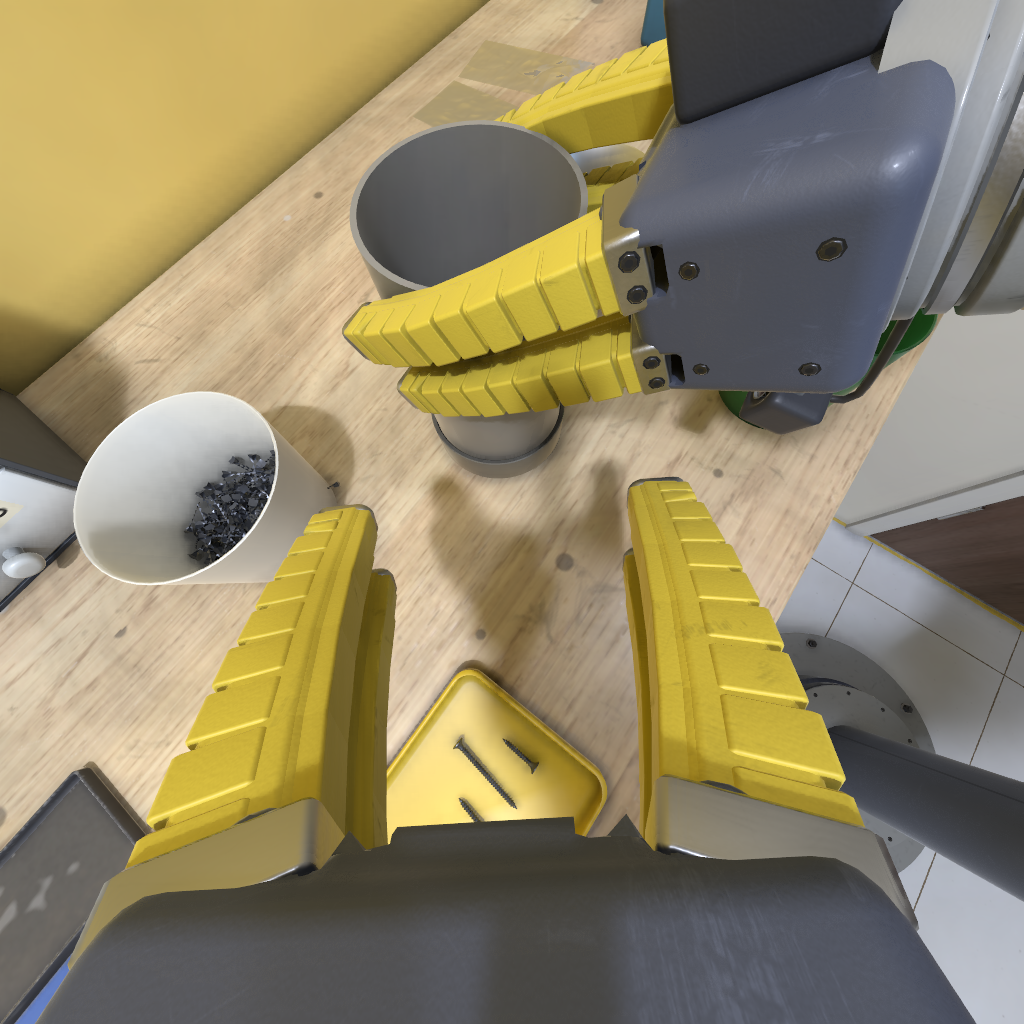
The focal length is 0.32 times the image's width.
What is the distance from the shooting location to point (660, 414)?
0.293 m

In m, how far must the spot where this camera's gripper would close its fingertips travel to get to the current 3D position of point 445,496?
0.146

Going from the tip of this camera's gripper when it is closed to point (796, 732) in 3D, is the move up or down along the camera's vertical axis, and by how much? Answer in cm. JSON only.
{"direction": "down", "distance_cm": 2.0}

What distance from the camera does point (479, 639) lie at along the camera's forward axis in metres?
0.252

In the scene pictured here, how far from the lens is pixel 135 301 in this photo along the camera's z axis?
350 mm

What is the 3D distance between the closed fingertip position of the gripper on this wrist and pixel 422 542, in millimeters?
141

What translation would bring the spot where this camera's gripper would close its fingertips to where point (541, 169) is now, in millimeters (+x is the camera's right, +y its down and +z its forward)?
(15, -156, 11)

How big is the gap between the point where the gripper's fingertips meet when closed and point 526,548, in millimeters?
123

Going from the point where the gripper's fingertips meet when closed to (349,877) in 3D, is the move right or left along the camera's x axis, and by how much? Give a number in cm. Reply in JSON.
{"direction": "left", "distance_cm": 1.6}

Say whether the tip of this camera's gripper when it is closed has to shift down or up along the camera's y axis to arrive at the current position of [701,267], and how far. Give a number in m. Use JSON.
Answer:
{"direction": "up", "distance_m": 0.064}

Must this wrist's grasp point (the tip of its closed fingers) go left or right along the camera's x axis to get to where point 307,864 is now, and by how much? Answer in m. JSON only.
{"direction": "left", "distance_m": 0.022}

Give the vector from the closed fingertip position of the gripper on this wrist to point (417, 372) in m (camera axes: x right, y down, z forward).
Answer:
(-0.038, -0.073, 0.016)

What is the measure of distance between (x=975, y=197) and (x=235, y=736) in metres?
0.156

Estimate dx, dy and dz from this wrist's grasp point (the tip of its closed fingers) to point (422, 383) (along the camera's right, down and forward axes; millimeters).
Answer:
(-34, -66, 10)

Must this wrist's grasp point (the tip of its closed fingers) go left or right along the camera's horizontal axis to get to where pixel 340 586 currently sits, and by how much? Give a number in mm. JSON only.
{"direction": "left", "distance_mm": 42}

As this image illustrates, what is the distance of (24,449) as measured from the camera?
25.4 cm

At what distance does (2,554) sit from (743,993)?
427 millimetres

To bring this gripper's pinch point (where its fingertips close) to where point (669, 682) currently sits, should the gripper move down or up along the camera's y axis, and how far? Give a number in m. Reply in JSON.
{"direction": "down", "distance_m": 0.017}

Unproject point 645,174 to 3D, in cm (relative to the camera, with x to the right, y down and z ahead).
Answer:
(2.9, -7.5, 8.3)

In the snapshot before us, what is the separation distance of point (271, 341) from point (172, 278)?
134mm
